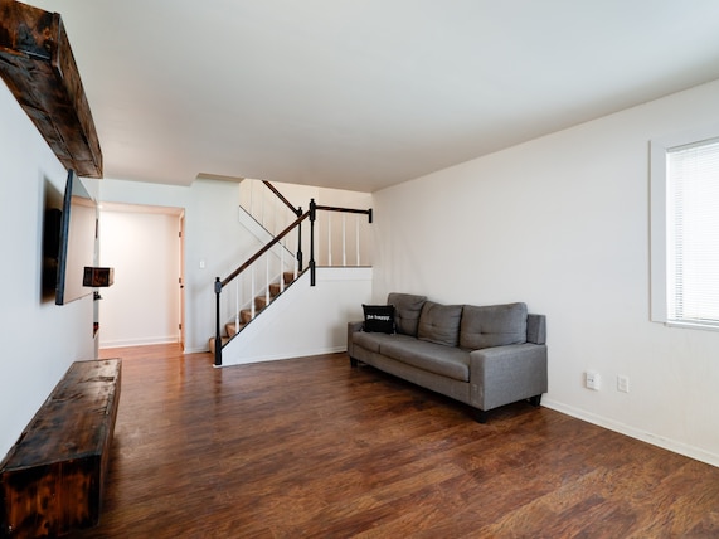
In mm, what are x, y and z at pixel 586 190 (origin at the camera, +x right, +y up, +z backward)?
(1890, 657, -3090)

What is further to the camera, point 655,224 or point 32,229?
point 655,224

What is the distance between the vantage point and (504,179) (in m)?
3.76

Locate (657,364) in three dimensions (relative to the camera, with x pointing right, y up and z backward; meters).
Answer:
(2.14, -0.68, -2.67)

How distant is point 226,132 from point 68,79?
1.81 m

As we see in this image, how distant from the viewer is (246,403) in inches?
132

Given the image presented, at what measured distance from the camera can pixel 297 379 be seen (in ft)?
13.4

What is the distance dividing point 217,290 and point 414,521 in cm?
363

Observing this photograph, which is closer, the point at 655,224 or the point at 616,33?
the point at 616,33

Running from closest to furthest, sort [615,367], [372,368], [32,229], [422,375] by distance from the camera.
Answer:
[32,229], [615,367], [422,375], [372,368]

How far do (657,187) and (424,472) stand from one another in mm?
2561

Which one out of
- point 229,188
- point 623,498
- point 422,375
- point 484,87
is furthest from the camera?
point 229,188

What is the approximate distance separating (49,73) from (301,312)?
13.7ft

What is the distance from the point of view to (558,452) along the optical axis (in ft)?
8.21

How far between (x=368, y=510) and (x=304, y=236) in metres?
5.08

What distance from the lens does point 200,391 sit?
3.69m

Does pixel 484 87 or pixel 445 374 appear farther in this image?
pixel 445 374

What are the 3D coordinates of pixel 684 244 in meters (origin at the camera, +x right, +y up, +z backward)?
(2.25, 0.17, -2.58)

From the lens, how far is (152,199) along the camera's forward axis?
16.5 ft

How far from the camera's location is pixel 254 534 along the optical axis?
169cm

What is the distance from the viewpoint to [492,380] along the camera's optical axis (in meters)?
2.96

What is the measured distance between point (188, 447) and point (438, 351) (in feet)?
7.38

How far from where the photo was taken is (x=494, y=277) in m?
3.87
